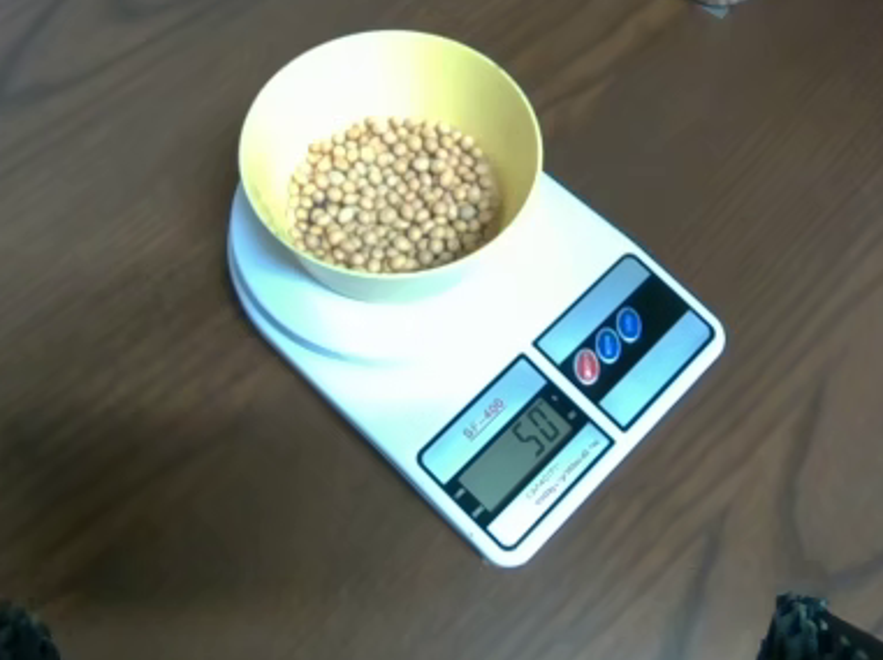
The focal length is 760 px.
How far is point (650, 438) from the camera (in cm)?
33.4
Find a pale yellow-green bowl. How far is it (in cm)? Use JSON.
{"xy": [383, 72], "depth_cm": 32.6}
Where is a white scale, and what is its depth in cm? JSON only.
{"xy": [506, 383], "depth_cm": 32.3}
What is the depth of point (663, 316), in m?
0.338
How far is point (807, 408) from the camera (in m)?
0.340
